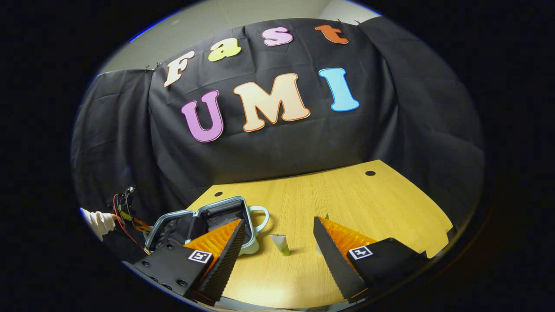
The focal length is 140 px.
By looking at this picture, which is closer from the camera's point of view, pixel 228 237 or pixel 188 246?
pixel 188 246

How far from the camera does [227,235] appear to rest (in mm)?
105

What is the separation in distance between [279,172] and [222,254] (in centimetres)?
70.8

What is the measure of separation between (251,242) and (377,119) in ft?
2.949

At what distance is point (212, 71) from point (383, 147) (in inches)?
45.59

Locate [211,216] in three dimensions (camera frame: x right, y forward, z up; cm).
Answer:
(-29.7, 51.9, -28.3)

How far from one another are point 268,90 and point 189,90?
1.622 feet

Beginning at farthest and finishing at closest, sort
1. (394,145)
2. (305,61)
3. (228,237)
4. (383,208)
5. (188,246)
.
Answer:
(394,145) > (305,61) > (383,208) > (228,237) > (188,246)

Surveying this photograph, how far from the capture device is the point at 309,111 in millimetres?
651

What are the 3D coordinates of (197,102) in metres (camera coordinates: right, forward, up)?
(-0.470, 0.638, 0.383)

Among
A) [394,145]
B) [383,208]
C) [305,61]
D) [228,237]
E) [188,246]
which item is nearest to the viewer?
[188,246]

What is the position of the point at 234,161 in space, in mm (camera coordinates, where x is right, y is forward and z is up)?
(-248, 769, -6)

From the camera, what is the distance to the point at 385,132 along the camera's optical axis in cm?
64.8

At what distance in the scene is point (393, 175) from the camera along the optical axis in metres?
0.506

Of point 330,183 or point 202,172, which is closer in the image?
point 330,183

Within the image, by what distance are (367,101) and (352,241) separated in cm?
81.5

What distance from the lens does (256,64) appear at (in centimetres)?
58.3

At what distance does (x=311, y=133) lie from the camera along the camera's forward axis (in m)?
0.688

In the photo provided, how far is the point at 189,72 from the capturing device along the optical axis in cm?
56.3

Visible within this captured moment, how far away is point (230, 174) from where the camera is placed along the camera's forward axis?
0.808m

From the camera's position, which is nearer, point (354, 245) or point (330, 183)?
point (354, 245)

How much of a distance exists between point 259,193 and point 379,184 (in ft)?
1.916

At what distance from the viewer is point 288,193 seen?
63.4cm
